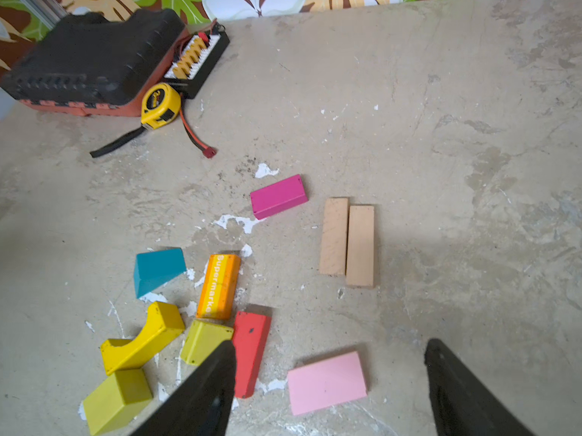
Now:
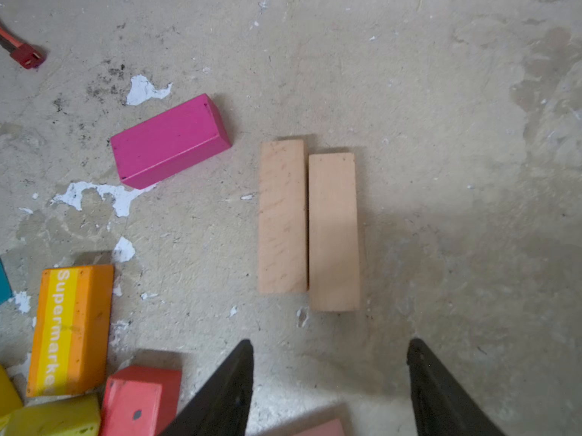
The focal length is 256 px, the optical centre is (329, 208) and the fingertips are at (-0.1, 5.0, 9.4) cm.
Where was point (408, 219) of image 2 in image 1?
[404, 244]
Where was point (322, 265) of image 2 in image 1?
[354, 262]
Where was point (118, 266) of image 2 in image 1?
[243, 258]
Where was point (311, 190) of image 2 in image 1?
[350, 223]
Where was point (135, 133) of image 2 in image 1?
[262, 191]
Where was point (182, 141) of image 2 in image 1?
[284, 197]
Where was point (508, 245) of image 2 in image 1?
[462, 262]
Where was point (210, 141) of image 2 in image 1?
[299, 197]
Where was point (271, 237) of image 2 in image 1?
[328, 245]
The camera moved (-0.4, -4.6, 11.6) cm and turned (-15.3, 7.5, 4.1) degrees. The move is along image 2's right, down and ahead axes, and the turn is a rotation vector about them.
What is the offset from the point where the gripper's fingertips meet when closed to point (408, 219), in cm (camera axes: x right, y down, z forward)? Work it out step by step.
In image 1: (404, 244)
Lens distortion: small, but non-square pixels can throw off triangulation
Depth by eye ≈ 14.2 cm
Right of the camera = (x - centre x) · depth / focal length = (408 - 329) · 14.2 / 256 = 4.4 cm
Down from the camera = (y - centre y) · depth / focal length = (219 - 208) · 14.2 / 256 = 0.6 cm
From the fingertips = (right, down, depth) - fingertips = (4.4, 0.6, 14.2) - (-0.1, 5.0, 9.4) = (4.5, -4.4, 4.8) cm
Between the fingers? no
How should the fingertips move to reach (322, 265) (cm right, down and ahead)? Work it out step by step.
In image 1: (354, 262)
Lens distortion: small
Corrected for the turn = (354, 262) rotated by (15.3, -7.5, -4.1) degrees = (321, 192)
Disparity in y = 192 - 265 = -73 px
Pixels from centre = 192 - 208 = -16 px
Depth = (focal length · move down - pixels from centre · move ahead) / disparity = (256 · (-4.6) - (-16) · 11.6) / (-73) = (-1177.6 - (-185.6)) / (-73) = -992 / (-73) = 13.6 cm
Right of the camera ≈ -0.3 cm
Down from the camera ≈ 2.8 cm
From the fingertips = (right, down, depth) - fingertips = (-0.3, 2.8, 13.6) - (-0.1, 5.0, 9.4) = (-0.2, -2.2, 4.2) cm
Between the fingers? no
